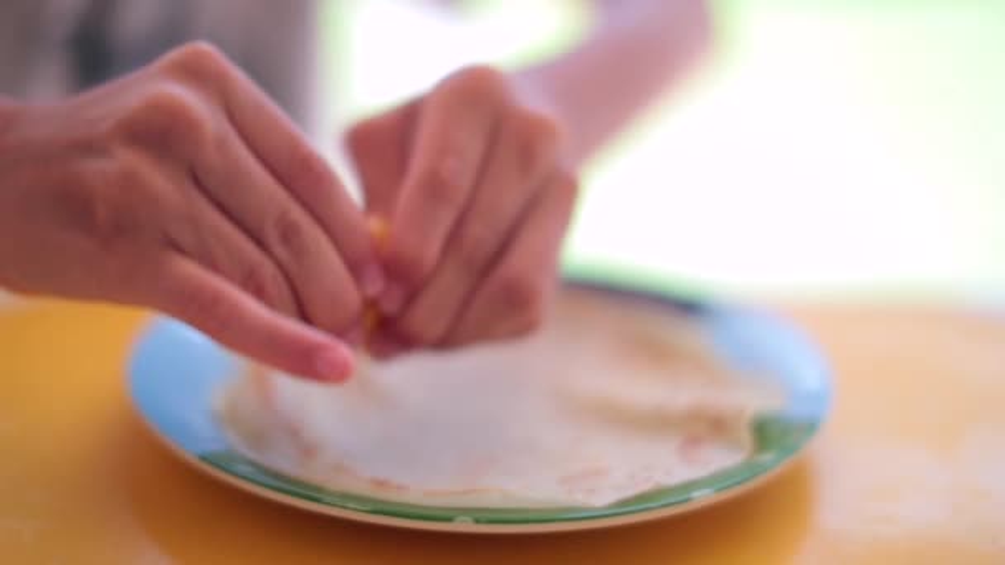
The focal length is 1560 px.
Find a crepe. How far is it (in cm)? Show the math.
Location: (514, 413)
Opposite edges: (232, 438), (777, 394)
Size in pixels = √((777 − 232)² + (438 − 394)²) = 547 px
Actual size ≈ 18.4 cm
Distance from the camera = focal length × actual size ÷ size in pixels = 1560 × 18.4 ÷ 547 = 52.5 cm
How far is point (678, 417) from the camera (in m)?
0.532
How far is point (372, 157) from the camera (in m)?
0.549
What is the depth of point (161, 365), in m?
0.530
